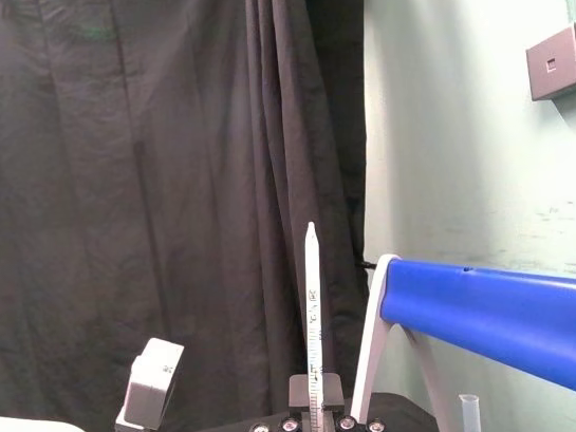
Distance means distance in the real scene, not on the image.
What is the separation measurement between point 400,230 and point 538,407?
0.567 m

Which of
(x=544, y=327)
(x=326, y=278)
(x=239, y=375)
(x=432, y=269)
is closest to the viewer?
(x=544, y=327)

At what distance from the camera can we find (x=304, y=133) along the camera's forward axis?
89.1 centimetres

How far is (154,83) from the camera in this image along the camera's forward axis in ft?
3.765

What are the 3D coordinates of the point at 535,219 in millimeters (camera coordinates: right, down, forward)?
(445, 6, 742)

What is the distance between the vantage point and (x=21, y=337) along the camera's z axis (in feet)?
3.633

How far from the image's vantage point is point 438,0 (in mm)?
950

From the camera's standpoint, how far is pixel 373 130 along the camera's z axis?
128.6cm

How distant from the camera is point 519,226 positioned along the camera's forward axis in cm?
78.0

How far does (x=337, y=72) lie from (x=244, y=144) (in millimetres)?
324

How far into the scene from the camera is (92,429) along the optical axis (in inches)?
43.59

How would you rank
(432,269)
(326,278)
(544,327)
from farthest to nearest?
1. (326,278)
2. (432,269)
3. (544,327)

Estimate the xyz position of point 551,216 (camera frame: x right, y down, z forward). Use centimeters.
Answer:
(45.3, 0.0, 71.0)

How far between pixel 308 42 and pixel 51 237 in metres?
0.835

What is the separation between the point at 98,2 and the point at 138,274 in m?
0.745

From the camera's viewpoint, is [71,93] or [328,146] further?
[71,93]

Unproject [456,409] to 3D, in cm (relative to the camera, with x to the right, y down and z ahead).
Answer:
(40.4, 46.5, 96.9)

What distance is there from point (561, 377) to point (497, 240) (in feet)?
2.070

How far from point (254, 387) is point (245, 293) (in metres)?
0.248

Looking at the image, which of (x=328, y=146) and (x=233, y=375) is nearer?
(x=328, y=146)

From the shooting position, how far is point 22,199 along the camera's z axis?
1.121 metres

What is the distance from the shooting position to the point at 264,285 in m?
0.997

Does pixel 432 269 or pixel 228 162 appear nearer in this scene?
pixel 432 269
